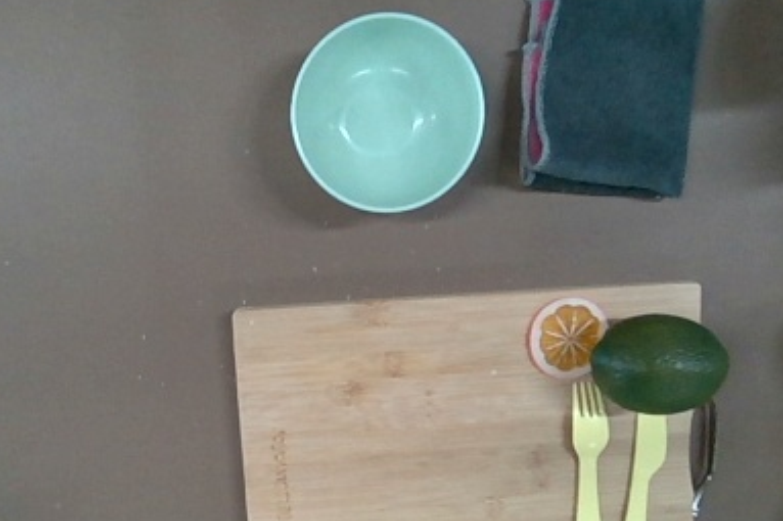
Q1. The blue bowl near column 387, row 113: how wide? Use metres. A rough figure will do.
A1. Approximately 0.12 metres.

